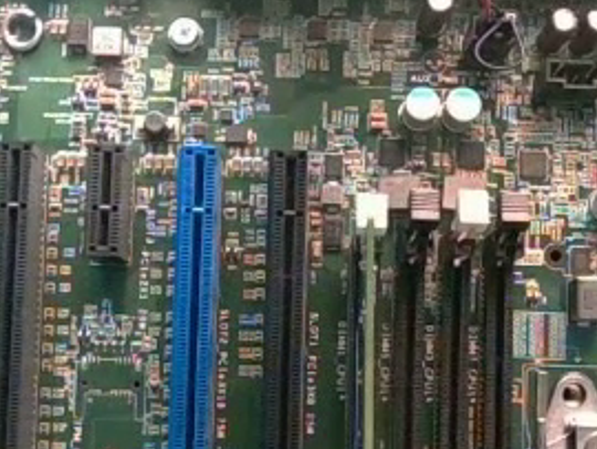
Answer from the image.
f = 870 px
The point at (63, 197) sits 0.209 meters from the camera.
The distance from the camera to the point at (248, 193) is 0.209 meters.
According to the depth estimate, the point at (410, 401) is 0.197 meters from the camera.
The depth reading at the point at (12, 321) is 0.198 meters.
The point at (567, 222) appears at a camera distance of 0.207 meters.
